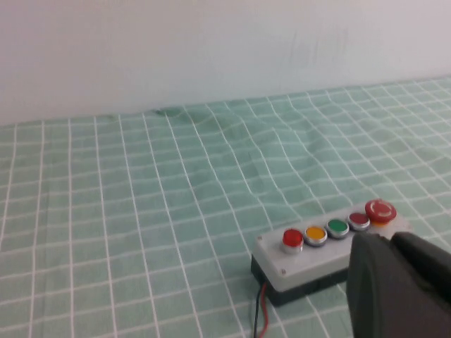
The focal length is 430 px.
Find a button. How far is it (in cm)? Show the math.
Position in the image: (315, 234)
Edges: (305, 236), (327, 236)
Size in the image = 327 - 305 = 22 px
True size: about 2.6 cm
Distance from the camera = focal length * true size / size in the image = 430 * 2.6 / 22 = 50.8 cm
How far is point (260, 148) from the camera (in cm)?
77.8
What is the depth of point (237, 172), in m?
0.726
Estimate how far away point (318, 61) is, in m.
0.914
